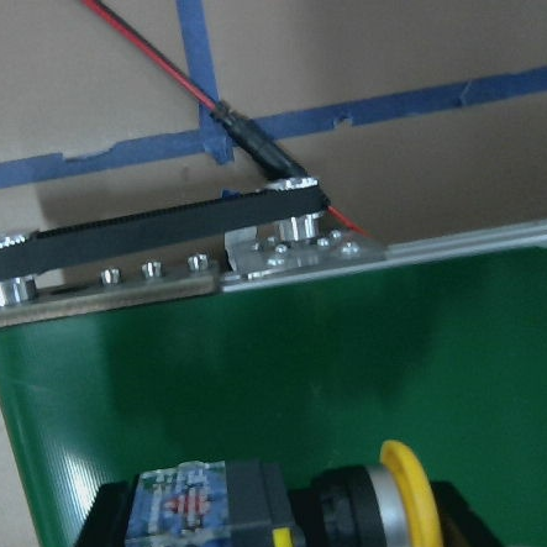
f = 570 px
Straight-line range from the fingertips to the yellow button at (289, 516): 0.033 metres.
